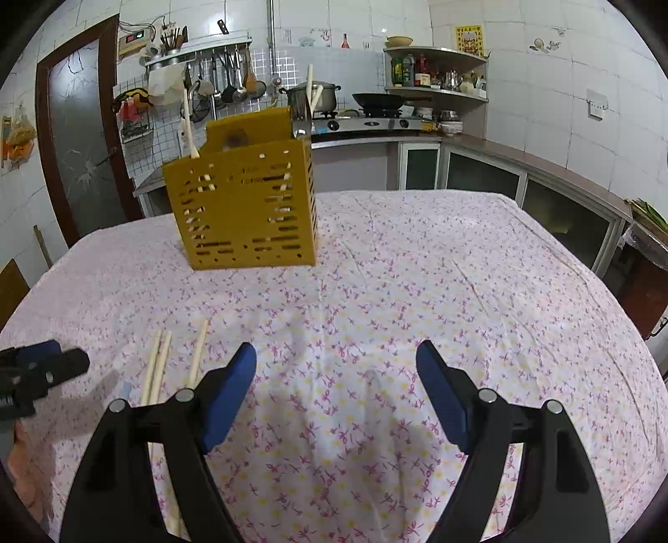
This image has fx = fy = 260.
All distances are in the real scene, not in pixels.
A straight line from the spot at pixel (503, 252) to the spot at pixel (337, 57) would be 1675 mm long.
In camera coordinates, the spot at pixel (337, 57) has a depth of 1213 mm.
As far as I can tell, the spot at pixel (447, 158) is 1241 mm from the camera.
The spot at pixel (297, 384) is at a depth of 158 mm.
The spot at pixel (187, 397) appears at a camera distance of 68 mm.
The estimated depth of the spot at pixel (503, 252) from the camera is 266 mm.
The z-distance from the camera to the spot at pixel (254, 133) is 255 mm.
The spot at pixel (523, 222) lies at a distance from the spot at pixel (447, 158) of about 1123 mm.
